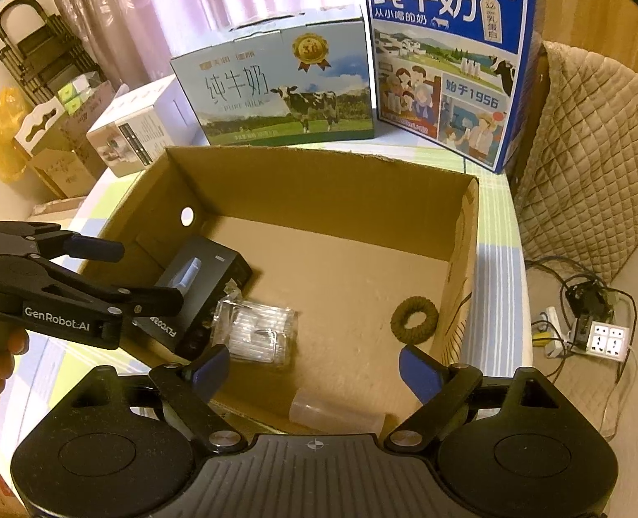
Operator: Measure the straight-line distance from the surface at (198, 57) to the cardboard box at (316, 184).
(A) 12 centimeters
(B) 27 centimeters
Robot: B
Operator: farther from camera: the surface at (502, 389) or the cardboard box at (316, 184)?
(A) the surface at (502, 389)
(B) the cardboard box at (316, 184)
Robot: B
Operator: what is distance between the surface at (437, 145) and the surface at (146, 212)
(A) 41 centimeters
(B) 69 centimeters
Robot: A
Operator: I'm trying to figure out how much farther back the surface at (262, 142) is than the surface at (215, 331). Any idea?
(A) 18 centimeters
(B) 29 centimeters
Robot: A
Operator: What's the distance to the surface at (198, 57) from the camera position?
(A) 16 centimeters
(B) 8 centimeters
(C) 34 centimeters
(D) 4 centimeters
Robot: C
Operator: What's farther from the viewpoint: the surface at (276, 278) or the surface at (437, 145)?
(A) the surface at (276, 278)
(B) the surface at (437, 145)
Robot: B
Operator: How far off is the surface at (146, 212) from whoever took this picture?
(A) 54 centimeters
(B) 31 centimeters
Robot: B
